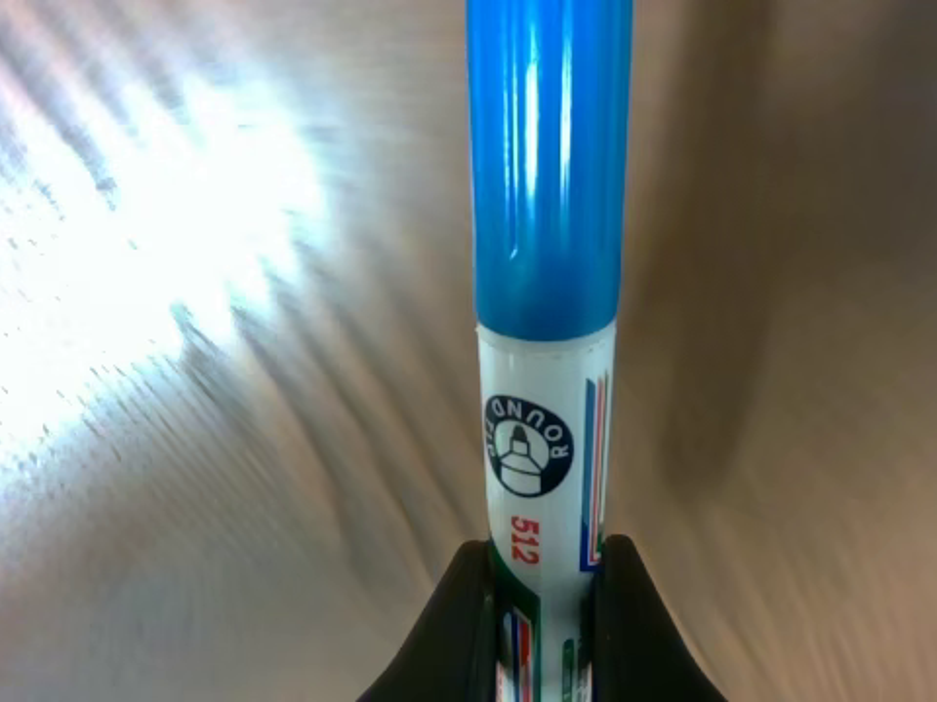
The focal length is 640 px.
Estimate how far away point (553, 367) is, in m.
0.07
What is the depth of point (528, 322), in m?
0.06
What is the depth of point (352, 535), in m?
0.16
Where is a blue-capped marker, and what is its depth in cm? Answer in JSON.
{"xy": [547, 45], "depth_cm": 5.6}
